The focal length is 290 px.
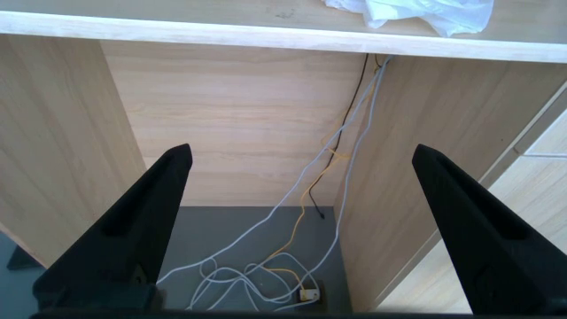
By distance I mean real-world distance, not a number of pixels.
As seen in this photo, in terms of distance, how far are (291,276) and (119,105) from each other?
2.693 ft

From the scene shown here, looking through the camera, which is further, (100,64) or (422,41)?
(100,64)

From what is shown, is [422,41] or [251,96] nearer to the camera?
[422,41]

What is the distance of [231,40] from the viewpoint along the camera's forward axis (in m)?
0.239

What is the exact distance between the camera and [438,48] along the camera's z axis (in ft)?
0.815

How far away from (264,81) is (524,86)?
604 mm

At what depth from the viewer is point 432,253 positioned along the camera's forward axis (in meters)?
0.619

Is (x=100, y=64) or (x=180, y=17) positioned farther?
(x=100, y=64)

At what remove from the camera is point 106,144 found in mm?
789

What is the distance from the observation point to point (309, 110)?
92.1 cm

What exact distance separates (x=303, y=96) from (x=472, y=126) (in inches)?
19.46

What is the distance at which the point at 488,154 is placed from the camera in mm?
453

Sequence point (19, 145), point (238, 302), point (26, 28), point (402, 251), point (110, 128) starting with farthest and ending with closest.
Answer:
point (238, 302), point (110, 128), point (402, 251), point (19, 145), point (26, 28)

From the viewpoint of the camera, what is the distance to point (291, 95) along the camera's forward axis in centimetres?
87.8

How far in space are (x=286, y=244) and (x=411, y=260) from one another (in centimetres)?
56.9

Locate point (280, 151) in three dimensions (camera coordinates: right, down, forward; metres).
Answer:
(-0.009, -0.066, 1.044)

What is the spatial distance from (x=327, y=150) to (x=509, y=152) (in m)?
0.653

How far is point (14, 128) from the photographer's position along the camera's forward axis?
1.678 feet

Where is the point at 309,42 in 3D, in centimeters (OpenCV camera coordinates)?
(2.2, -10.6, 24.1)

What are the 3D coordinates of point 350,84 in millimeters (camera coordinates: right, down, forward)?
(199, -252, 857)

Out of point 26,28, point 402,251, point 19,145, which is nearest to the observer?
point 26,28

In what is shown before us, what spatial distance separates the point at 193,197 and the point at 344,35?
1.078 metres

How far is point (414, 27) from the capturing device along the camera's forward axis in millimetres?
240
